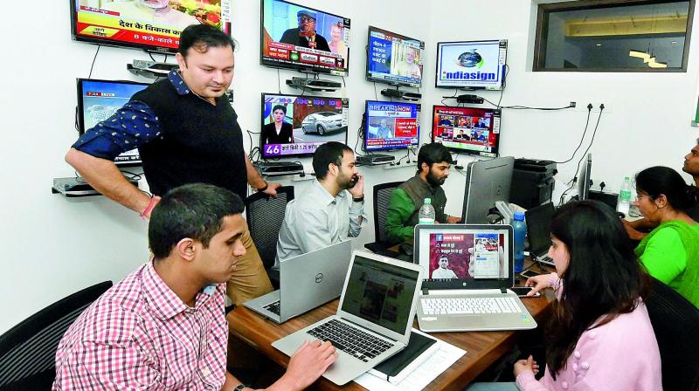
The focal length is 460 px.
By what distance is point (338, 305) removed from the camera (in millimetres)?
1600

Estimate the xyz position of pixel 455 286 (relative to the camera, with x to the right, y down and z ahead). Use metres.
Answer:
(0.42, 0.36, 1.82)

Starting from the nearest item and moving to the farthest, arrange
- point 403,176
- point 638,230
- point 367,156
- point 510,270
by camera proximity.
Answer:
point 510,270 → point 638,230 → point 367,156 → point 403,176

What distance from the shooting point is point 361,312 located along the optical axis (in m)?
1.48

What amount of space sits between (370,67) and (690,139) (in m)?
2.56

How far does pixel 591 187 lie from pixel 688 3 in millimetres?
1589

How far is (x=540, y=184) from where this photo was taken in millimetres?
3172

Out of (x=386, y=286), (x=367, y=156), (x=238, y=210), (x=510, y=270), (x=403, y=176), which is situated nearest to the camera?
(x=238, y=210)

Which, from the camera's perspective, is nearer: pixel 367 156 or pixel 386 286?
pixel 386 286

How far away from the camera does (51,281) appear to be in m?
2.39

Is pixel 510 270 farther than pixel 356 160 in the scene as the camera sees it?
No

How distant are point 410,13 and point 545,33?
1.27 meters

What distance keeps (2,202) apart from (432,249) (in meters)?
1.99

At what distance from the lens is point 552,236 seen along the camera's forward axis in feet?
4.54

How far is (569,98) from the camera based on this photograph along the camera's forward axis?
4.02m

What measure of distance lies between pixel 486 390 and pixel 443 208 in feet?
5.27

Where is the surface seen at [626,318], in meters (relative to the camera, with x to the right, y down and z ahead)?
(0.73, 0.32, 1.21)

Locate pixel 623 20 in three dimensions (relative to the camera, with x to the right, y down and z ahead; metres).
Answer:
(2.34, -1.50, 3.95)

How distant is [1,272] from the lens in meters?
2.20

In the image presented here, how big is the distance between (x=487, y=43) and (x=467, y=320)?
3379mm

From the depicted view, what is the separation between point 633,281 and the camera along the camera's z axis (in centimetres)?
125

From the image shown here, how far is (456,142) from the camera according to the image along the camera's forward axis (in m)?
4.62

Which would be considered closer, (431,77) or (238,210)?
(238,210)
